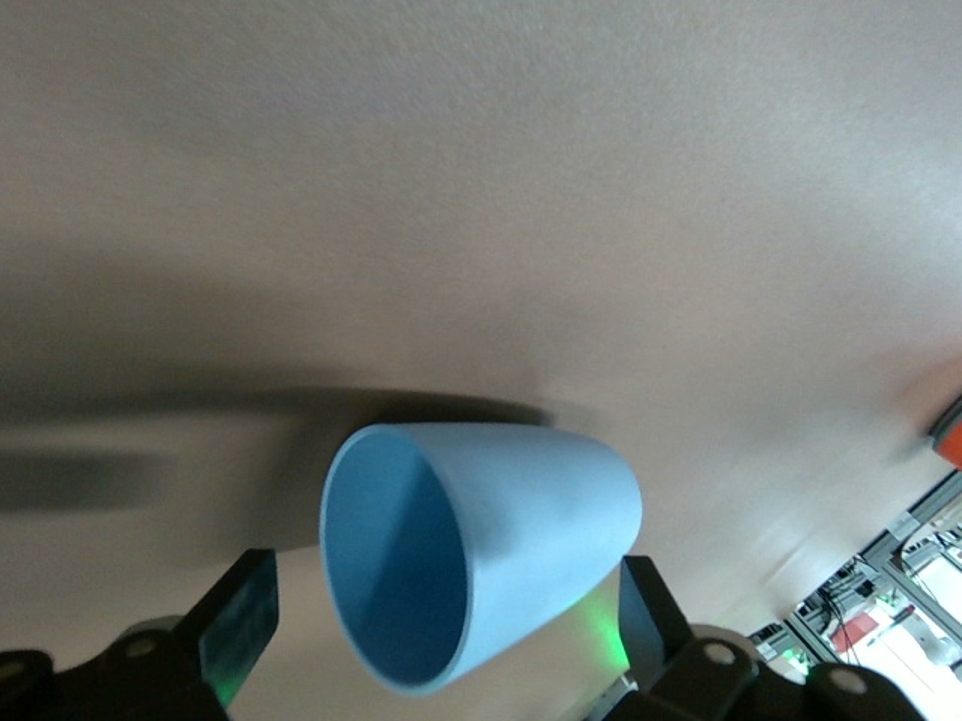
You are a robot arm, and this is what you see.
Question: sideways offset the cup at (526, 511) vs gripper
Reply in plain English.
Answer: Compared with the fingertips, the cup at (526, 511) sits off to the side by 2.2cm to the right.

